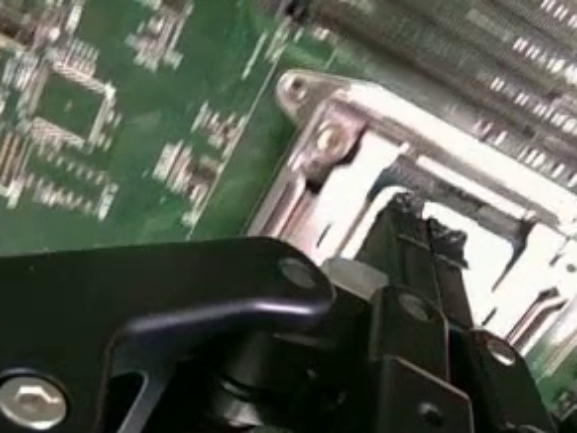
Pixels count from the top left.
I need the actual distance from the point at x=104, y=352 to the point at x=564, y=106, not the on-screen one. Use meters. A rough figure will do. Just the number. 0.14
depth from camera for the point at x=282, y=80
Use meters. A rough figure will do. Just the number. 0.19
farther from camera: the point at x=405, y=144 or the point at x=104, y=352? point at x=405, y=144
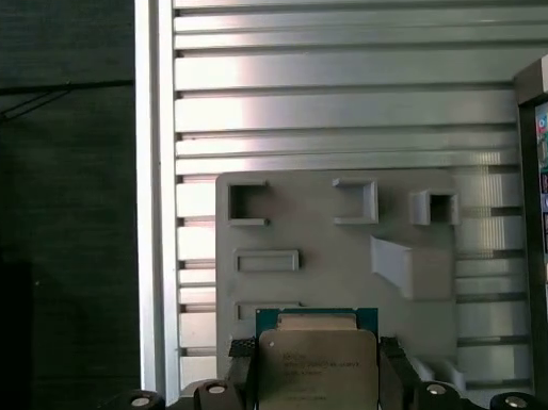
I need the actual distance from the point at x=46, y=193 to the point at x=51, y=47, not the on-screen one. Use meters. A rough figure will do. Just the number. 0.44
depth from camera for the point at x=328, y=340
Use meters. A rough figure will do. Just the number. 0.15
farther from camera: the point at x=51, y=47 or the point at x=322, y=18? point at x=51, y=47
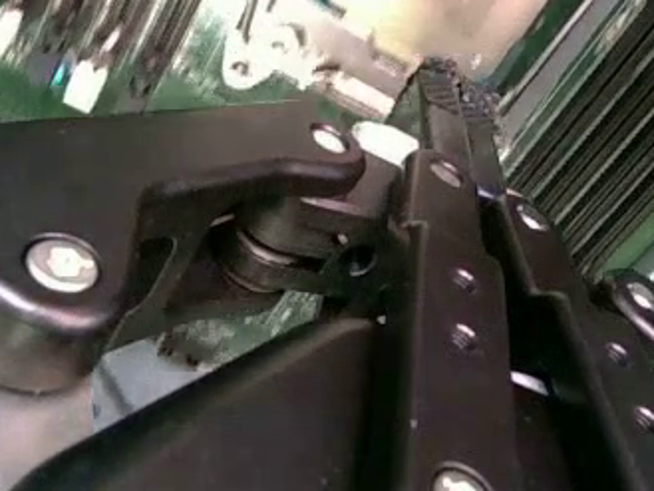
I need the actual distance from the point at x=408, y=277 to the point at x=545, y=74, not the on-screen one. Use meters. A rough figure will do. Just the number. 0.11
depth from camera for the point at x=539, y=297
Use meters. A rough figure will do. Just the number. 0.10
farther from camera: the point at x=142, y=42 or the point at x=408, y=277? point at x=142, y=42
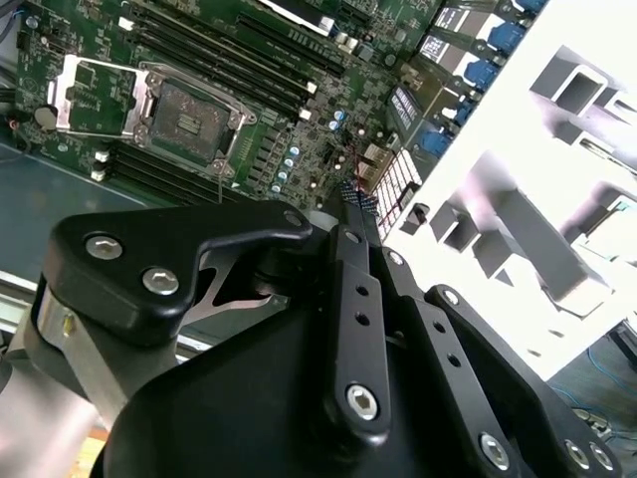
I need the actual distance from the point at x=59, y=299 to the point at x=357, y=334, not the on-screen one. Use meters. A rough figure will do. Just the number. 0.06
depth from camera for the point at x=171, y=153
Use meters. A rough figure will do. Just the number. 0.36
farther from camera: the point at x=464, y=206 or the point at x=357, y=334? point at x=464, y=206
